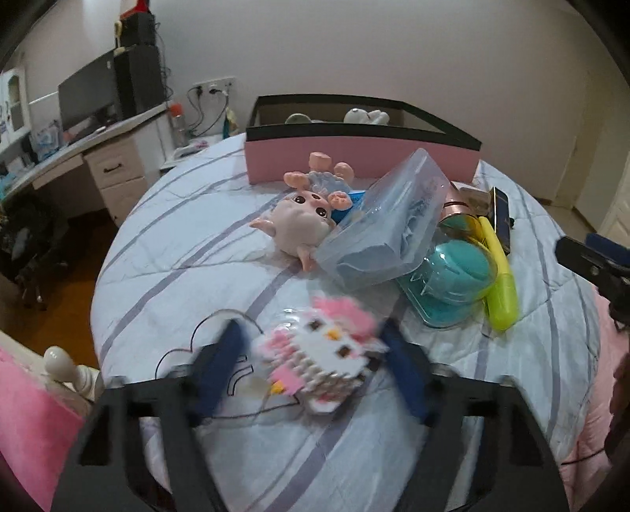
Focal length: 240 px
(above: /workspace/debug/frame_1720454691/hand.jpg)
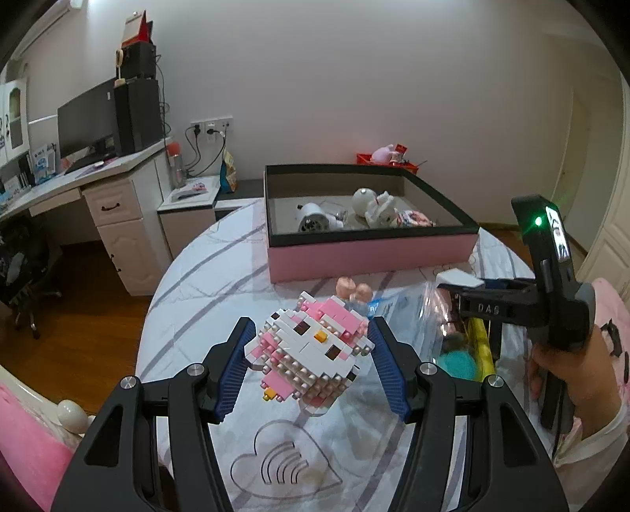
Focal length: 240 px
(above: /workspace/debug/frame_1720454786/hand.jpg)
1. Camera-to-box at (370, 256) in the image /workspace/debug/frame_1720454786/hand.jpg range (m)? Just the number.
0.257
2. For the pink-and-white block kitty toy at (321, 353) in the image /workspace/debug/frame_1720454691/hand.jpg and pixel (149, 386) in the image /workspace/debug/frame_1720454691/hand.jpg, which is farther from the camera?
pink-and-white block kitty toy at (321, 353) in the image /workspace/debug/frame_1720454691/hand.jpg
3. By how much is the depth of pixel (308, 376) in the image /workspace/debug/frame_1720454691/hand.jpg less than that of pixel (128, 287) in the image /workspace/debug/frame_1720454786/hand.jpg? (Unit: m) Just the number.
0.962
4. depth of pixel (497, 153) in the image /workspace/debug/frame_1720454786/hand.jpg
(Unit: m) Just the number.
1.436
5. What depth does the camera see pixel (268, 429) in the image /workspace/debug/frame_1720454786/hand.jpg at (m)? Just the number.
0.134
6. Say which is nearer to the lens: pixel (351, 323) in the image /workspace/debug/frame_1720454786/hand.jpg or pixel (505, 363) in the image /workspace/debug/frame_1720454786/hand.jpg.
pixel (351, 323) in the image /workspace/debug/frame_1720454786/hand.jpg
